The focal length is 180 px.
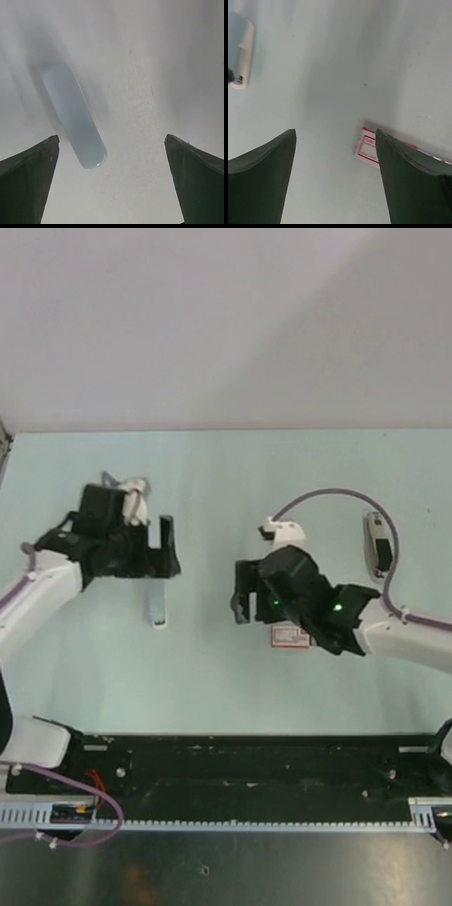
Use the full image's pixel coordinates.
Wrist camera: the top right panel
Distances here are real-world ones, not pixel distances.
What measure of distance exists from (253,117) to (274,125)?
43 millimetres

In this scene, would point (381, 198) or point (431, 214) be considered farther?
point (381, 198)

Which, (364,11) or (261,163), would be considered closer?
(261,163)

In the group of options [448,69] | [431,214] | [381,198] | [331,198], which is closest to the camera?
[431,214]

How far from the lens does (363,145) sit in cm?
22.4

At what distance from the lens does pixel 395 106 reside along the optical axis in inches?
8.66

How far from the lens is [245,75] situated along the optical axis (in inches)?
11.37

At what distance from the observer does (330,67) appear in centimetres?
24.4

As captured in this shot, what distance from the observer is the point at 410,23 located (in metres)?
0.213

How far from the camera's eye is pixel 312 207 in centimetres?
25.8

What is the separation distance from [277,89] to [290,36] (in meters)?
0.079

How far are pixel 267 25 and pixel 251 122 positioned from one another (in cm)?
15.3

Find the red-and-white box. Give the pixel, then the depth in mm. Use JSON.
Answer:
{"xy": [372, 147], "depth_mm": 220}

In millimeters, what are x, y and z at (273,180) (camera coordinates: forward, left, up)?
(98, 36, -38)

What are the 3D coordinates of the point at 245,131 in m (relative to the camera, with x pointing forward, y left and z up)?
(0.293, 0.154, -0.032)

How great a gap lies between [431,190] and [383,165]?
65 mm

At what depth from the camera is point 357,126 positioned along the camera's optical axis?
0.771 ft

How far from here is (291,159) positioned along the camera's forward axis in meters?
0.136

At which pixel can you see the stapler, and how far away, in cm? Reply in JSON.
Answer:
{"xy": [239, 50], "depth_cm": 28.6}
